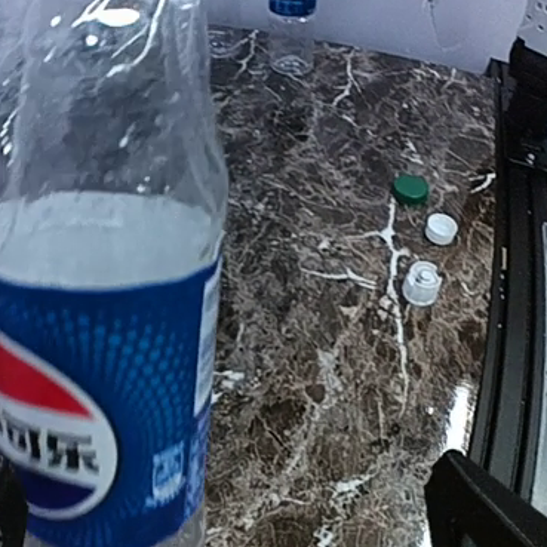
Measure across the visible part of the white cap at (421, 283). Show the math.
True size ~ 3.9 cm
Endpoints: (415, 306), (428, 263)
Size in pixels = sqrt((428 - 415)**2 + (306 - 263)**2) = 45 px
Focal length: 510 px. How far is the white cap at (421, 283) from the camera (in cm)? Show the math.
Distance from the camera = focal length * true size / size in pixels = 510 * 3.9 / 45 = 44.2 cm
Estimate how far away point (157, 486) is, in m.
0.102
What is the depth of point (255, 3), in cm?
89.7
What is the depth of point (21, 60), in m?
0.083
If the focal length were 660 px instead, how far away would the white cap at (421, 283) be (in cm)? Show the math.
Distance from the camera = focal length * true size / size in pixels = 660 * 3.9 / 45 = 57.2 cm
